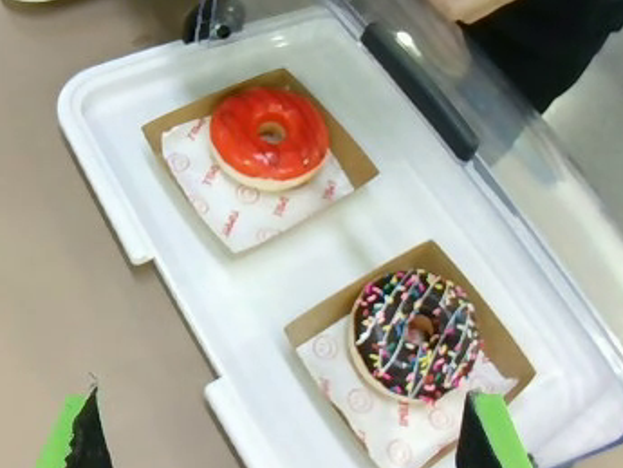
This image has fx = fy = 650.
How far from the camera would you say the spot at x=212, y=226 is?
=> Roughly 476mm
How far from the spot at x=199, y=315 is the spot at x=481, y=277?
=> Roughly 219mm
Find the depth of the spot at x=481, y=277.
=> Roughly 502mm
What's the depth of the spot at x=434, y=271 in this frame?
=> Roughly 475mm
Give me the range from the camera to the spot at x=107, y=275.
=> Roughly 453mm
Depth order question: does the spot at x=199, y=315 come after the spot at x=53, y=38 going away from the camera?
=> Nope
